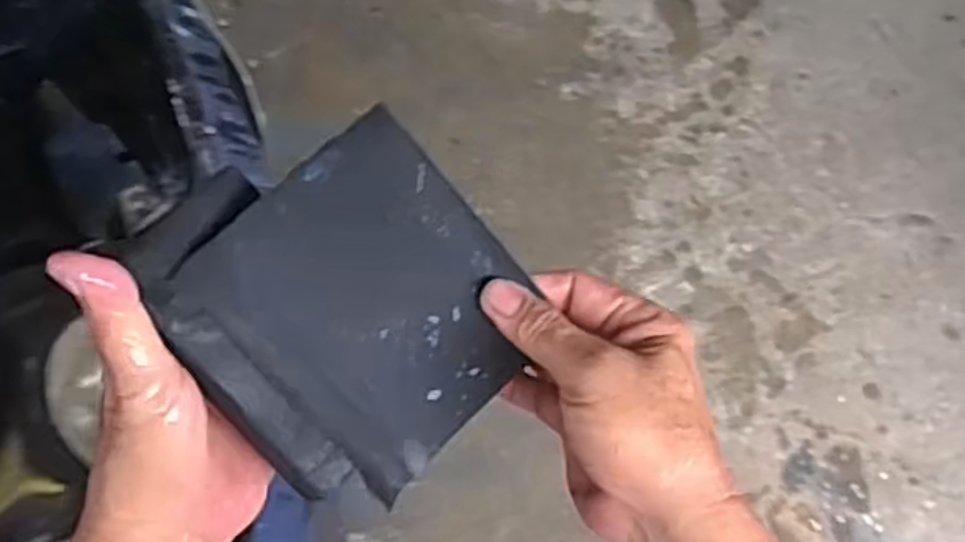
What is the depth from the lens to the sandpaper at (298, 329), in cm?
39.2
